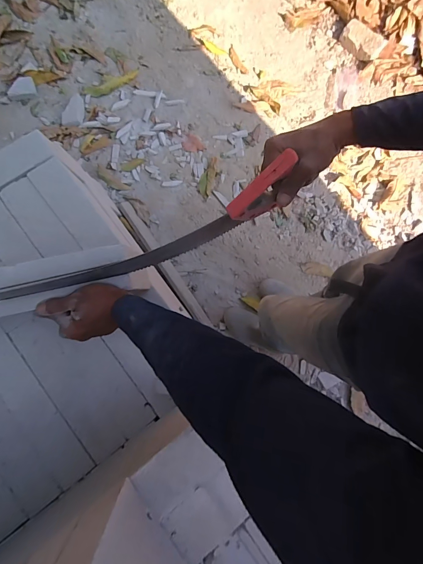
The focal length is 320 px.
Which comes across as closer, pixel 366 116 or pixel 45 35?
pixel 366 116

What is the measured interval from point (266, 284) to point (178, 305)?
0.353 m

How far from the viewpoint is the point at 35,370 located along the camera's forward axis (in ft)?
2.262

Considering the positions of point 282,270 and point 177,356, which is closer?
point 177,356

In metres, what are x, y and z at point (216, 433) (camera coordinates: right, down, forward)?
(0.005, 0.130, 0.298)

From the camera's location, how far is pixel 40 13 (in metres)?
1.355

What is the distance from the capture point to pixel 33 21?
4.462 ft

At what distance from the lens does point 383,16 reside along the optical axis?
127.2cm

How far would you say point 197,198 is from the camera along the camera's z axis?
4.208 feet

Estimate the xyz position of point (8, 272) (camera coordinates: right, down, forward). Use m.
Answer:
(-0.311, -0.017, 0.504)

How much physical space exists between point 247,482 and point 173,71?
1528 millimetres

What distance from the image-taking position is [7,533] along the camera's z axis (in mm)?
676

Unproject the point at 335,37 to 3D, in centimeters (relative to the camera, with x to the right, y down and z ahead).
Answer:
(55.9, -110.4, 131.6)

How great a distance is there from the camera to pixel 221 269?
4.216 feet

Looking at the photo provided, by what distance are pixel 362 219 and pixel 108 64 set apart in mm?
1285

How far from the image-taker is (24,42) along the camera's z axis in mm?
1346

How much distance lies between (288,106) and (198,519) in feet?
4.757

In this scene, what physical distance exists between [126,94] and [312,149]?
1206 mm

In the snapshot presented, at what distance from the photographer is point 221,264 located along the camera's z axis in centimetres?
128.9

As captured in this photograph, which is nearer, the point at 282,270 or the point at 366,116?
the point at 366,116

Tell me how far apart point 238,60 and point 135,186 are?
0.774 m
